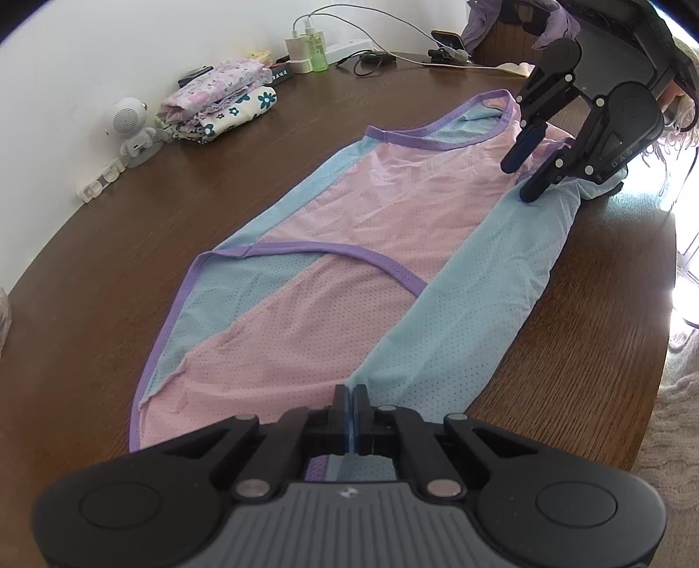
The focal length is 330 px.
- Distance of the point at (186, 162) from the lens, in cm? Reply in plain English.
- Roughly 38.8 centimeters from the viewpoint.
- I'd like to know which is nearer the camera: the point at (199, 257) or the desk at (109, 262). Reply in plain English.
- The point at (199, 257) is in front.
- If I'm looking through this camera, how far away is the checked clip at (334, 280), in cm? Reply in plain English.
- I don't see the checked clip anywhere in the frame.
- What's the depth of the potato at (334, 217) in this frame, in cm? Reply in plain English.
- This photo doesn't show any potato.
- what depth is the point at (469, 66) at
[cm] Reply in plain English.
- About 44.8 centimeters from the camera.
